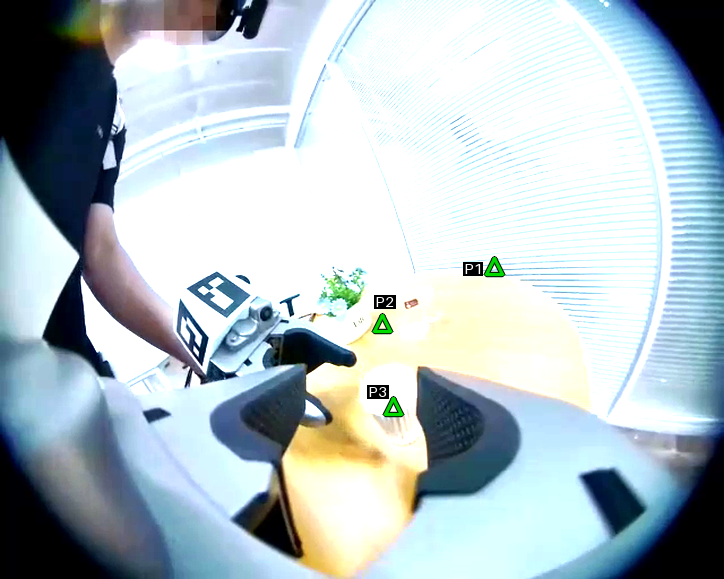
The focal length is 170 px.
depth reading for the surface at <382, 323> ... 44.9 cm
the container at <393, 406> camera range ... 13.6 cm
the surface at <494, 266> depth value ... 58.5 cm
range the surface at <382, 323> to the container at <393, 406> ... 31.4 cm
